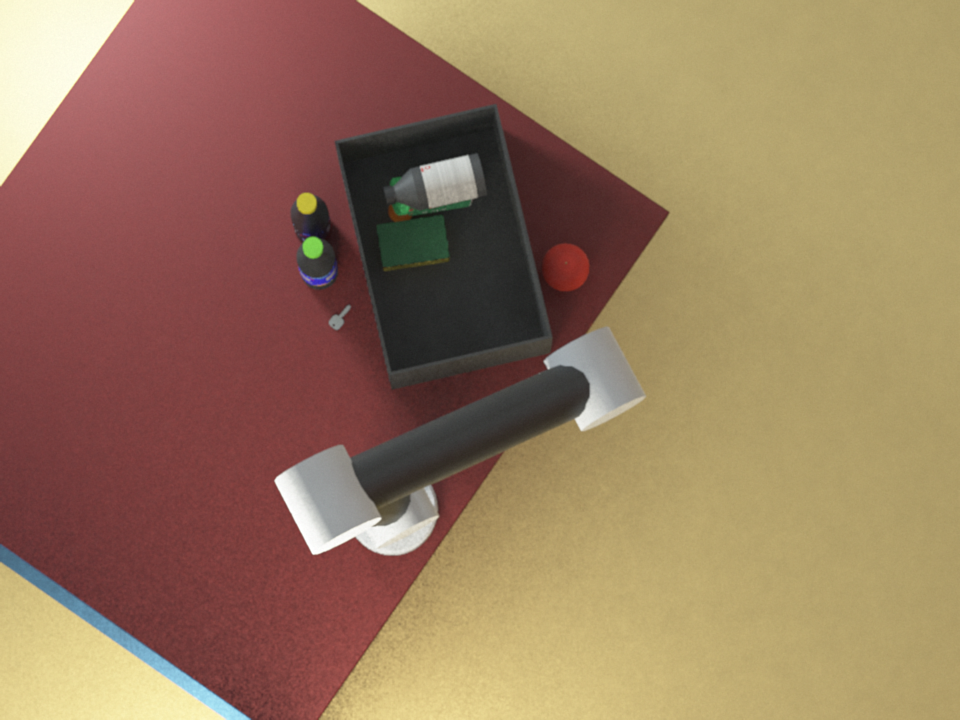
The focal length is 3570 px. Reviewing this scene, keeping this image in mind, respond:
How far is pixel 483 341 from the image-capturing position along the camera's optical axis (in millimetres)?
5700

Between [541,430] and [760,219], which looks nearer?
[541,430]

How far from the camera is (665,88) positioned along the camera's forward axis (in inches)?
251.40

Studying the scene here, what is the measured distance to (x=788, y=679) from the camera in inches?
245.64

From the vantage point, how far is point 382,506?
16.773ft

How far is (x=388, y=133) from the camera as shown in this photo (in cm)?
559.4

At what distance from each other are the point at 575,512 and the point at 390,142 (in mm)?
922

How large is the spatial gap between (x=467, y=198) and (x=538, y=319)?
246mm

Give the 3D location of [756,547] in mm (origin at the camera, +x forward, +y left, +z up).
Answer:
(6271, -486, -329)

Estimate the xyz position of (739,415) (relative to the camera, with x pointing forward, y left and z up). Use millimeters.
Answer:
(6304, -458, -98)

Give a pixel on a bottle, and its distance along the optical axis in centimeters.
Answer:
(311, 218), 555.1 centimeters

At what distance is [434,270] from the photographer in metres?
5.72

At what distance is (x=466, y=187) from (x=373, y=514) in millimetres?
724

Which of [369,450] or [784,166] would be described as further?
[784,166]

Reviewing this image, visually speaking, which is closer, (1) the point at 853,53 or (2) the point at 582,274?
(2) the point at 582,274

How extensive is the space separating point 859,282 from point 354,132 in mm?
1078

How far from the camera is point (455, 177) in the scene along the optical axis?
557.0cm

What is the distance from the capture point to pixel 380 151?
5.72 meters
